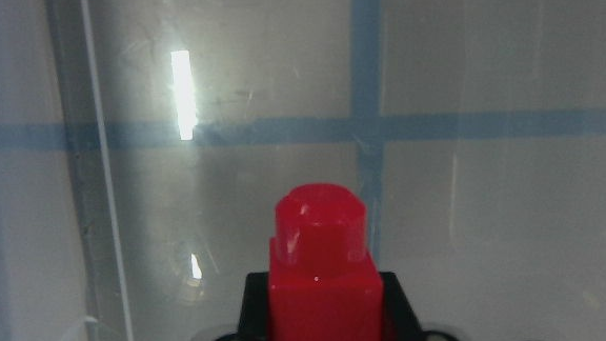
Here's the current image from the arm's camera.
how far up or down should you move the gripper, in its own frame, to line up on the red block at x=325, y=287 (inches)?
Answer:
0.8 inches up
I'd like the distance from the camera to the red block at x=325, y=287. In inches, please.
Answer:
5.0 inches
